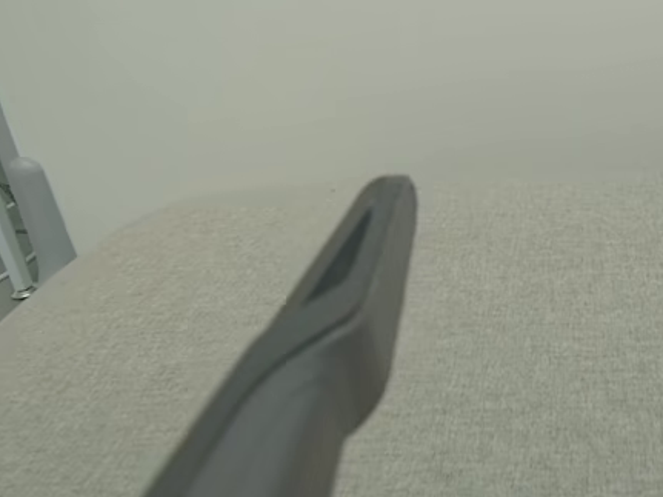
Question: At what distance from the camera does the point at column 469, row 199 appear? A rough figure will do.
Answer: Approximately 0.46 m.

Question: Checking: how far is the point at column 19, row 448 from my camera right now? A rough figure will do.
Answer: Approximately 0.36 m.

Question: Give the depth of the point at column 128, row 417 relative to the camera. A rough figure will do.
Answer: Approximately 0.35 m.

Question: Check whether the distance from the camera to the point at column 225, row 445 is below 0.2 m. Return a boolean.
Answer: True

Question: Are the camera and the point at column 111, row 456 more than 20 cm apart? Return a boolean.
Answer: True

